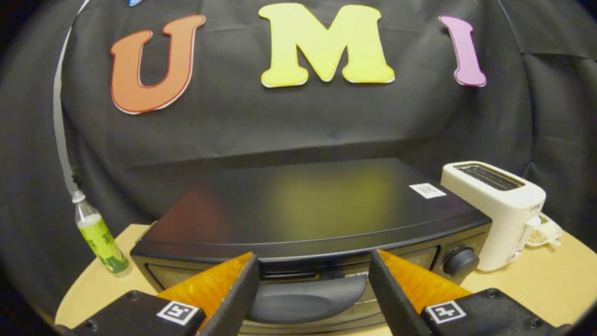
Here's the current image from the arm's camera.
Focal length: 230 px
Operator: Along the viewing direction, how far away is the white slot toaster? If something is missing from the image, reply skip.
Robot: 0.230 m.
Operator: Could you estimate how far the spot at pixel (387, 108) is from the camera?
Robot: 0.527 m.
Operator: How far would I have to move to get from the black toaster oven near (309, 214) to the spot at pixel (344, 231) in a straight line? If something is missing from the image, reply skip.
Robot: 0.041 m.
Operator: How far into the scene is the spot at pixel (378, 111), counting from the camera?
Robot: 0.527 m.
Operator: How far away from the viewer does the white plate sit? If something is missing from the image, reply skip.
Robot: skip
